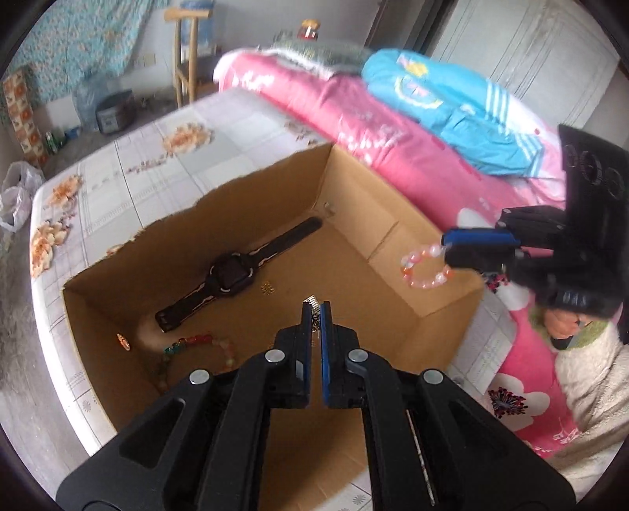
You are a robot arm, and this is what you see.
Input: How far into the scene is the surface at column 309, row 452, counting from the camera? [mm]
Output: 168
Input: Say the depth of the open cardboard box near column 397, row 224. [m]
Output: 0.237
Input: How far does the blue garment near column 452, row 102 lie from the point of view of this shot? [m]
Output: 0.485
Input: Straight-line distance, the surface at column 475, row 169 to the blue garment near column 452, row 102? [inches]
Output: 7.6
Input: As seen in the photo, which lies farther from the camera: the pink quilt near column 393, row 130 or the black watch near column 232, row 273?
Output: pink quilt
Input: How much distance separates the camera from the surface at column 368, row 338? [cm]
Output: 25.5
